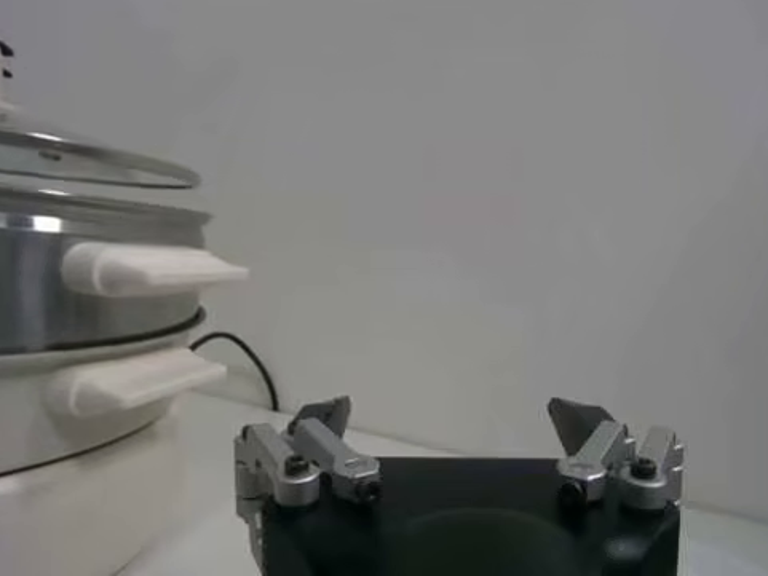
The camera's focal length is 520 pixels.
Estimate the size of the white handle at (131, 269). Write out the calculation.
Real span ≈ 9.5 cm
Edges: (61, 269), (246, 269)
Apparent span = 246 - 61 = 185 px
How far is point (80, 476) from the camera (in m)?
0.259
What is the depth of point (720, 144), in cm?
47.9
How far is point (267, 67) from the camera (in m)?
0.602
